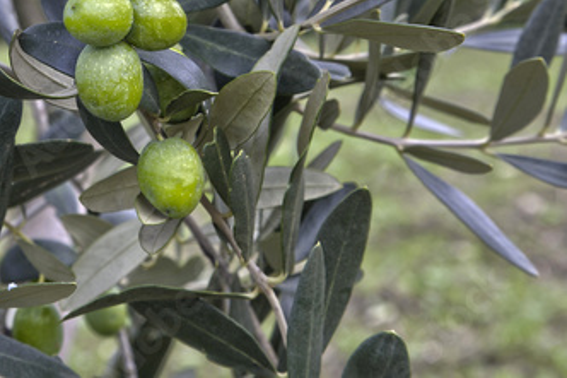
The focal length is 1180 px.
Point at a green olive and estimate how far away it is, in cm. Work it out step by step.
Pixel: (171, 177)
Edges: (161, 141), (183, 216)
Size in pixels = √((183 - 161)² + (216 - 141)²) = 78 px
True size ≈ 2.1 cm
Distance from the camera = focal length × true size / size in pixels = 1180 × 2.1 / 78 = 31.8 cm
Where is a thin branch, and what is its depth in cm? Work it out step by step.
Pixel: (253, 276)
Edges: (204, 197), (284, 344)
Size in pixels = √((284 - 204)² + (344 - 197)²) = 167 px
True size ≈ 5.1 cm
Distance from the camera = focal length × true size / size in pixels = 1180 × 5.1 / 167 = 36.0 cm
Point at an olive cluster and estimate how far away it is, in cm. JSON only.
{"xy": [127, 82], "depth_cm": 29.9}
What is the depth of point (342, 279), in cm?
37.0
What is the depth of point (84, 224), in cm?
43.0
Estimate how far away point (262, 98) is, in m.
0.32
